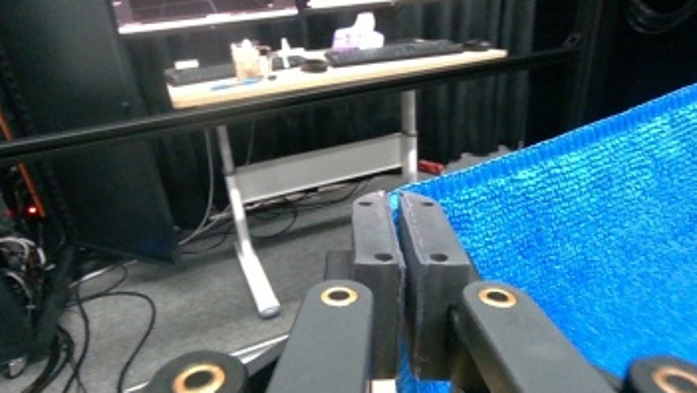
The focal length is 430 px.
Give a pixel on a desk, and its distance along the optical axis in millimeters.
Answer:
(330, 76), 1176 millimeters

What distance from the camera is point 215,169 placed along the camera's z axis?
73.68 inches

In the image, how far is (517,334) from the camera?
6.1 cm

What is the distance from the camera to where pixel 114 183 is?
56.70 inches

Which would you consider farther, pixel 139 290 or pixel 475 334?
pixel 139 290

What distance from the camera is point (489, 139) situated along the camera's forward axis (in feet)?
8.32

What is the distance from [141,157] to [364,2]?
89.8 cm

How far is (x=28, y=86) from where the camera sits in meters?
1.43

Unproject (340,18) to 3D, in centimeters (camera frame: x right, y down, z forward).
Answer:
(-3.4, -75.1, 183.4)

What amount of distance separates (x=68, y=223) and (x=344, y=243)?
1085 millimetres

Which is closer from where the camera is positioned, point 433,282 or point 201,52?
point 433,282

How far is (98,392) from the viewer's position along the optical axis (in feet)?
3.93

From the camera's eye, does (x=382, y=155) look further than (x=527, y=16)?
No

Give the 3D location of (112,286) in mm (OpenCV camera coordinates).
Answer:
(-897, 343, 1625)

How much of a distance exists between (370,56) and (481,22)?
1247 mm

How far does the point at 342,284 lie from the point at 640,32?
5.032ft

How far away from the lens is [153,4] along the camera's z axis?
125.6 cm

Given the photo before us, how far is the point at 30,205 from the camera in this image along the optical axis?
1573mm
